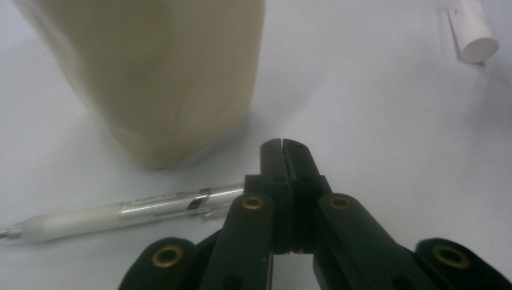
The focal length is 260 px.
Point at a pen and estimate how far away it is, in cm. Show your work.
Location: (208, 201)
Endpoints: (120, 204), (123, 226)
Apparent span = sqrt((123 - 120)^2 + (226 - 204)^2) = 22 px
Actual span: about 1.1 cm
Distance = focal length * actual span / apparent span = 260 * 1.1 / 22 = 13.0 cm
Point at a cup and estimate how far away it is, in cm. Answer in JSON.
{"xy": [157, 57], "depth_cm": 8.3}
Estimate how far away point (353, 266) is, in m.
0.05
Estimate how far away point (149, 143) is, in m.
0.12
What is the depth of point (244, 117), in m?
0.17
